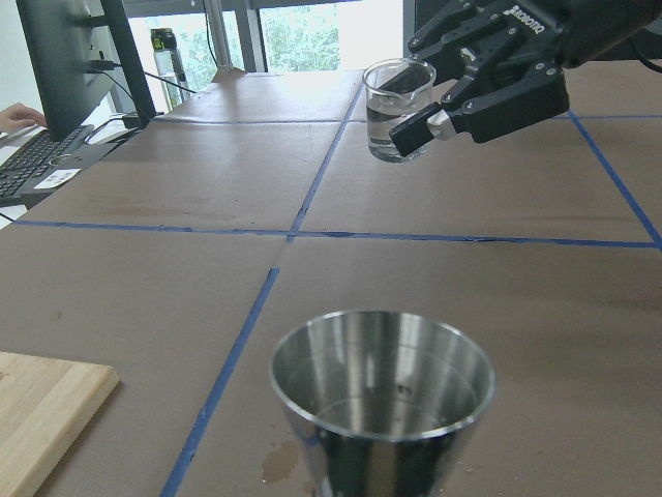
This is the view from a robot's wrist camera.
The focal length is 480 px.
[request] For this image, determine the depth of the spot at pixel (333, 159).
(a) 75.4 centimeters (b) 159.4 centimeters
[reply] a
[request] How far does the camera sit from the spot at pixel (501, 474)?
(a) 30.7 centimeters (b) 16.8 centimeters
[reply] a
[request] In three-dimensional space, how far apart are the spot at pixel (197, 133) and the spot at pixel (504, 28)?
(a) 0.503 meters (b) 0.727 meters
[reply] b
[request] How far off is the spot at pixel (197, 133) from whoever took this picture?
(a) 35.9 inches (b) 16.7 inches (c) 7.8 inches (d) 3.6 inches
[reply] a
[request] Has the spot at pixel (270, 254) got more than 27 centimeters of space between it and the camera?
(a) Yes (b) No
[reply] a
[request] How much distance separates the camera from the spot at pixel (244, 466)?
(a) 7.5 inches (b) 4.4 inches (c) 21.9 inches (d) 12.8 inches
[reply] d
